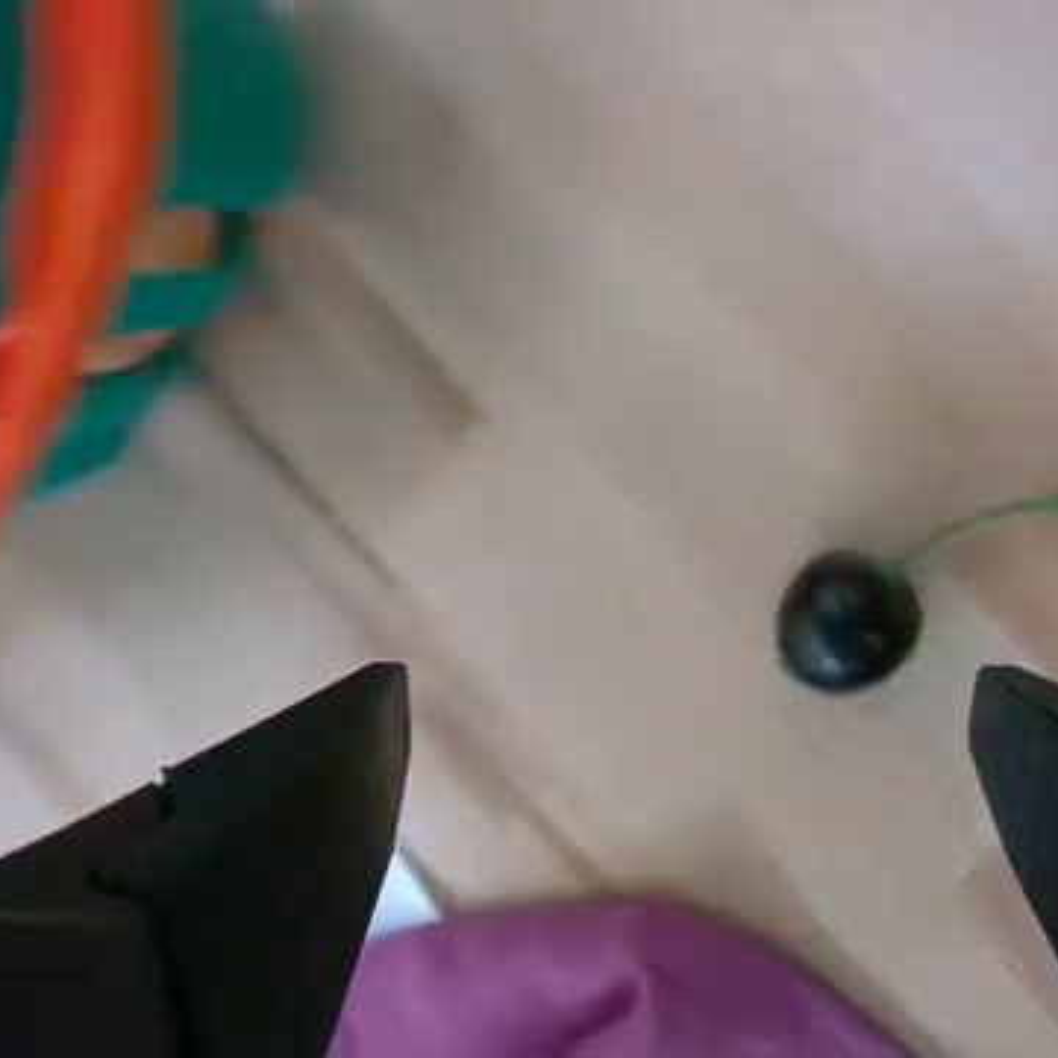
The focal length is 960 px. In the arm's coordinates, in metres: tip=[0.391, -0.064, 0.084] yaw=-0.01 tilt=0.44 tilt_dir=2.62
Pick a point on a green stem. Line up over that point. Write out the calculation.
Green stem: pixel (994, 521)
Spot straight below the gripper: (816, 590)
Offset right in the picture ≈ 0.030 m
Offset up in the picture ≈ 0.011 m
Picture right, in the arm's axes = (cos(yaw), sin(yaw)) = (cos(-0.01), sin(-0.01)) = (1.000, -0.010)
Picture up, in the arm's axes = (-sin(yaw), cos(yaw)) = (0.010, 1.000)
Move = offset right * picture right + offset up * picture up = 0.030 * (1.000, -0.010) + 0.011 * (0.010, 1.000) = (0.030, 0.011) m
Target = tip + move = (0.391, -0.064) + (0.030, 0.011) = (0.421, -0.053) m
Distance to move = sqrt(0.030^2 + 0.011^2) = 0.032 m
Lined up before the move (within 0.02 m)? 0.032 >= 0.02, so no
